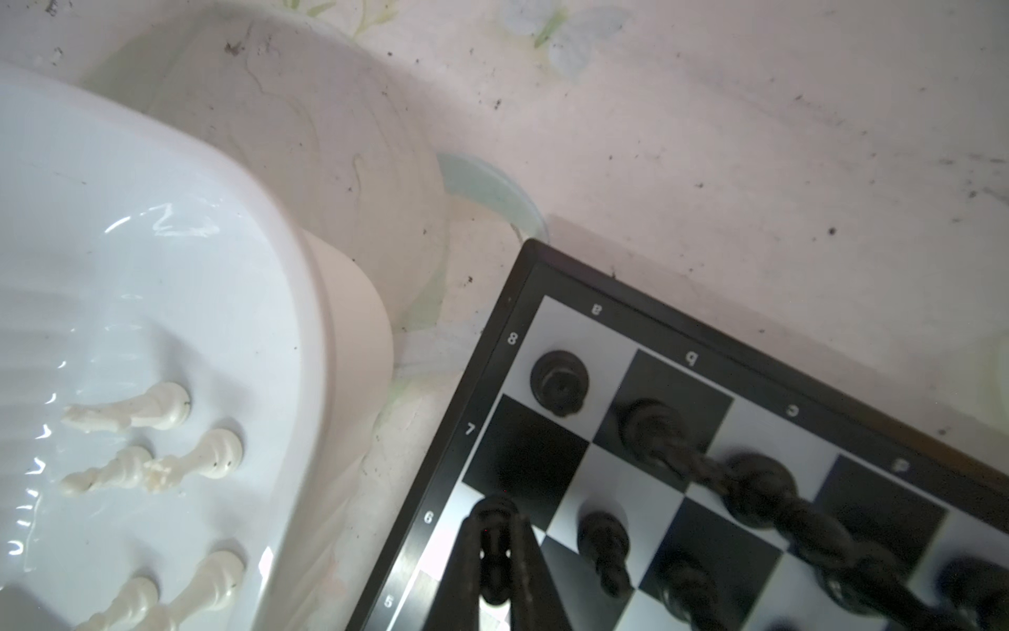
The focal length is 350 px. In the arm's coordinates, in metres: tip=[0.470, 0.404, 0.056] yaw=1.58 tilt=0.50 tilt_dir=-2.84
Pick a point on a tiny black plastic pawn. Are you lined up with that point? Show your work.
Tiny black plastic pawn: pixel (494, 551)
Going straight down, the gripper lands at: (501, 497)
Offset right in the picture ≈ 0.002 m
Offset up in the picture ≈ 0.001 m
Picture right, in the arm's axes = (cos(yaw), sin(yaw)) = (cos(1.58), sin(1.58)) = (-0.009, 1.000)
Picture up, in the arm's axes = (-sin(yaw), cos(yaw)) = (-1.000, -0.009)
Move = offset right * picture right + offset up * picture up = 0.002 * (-0.009, 1.000) + 0.001 * (-1.000, -0.009) = (-0.001, 0.002) m
New position = tip + move = (0.470, 0.404) + (-0.001, 0.002) = (0.469, 0.406) m
Distance to move = sqrt((-0.001)^2 + 0.002^2) = 0.002 m
Lined up (within 0.02 m)? 0.002 < 0.02, so yes
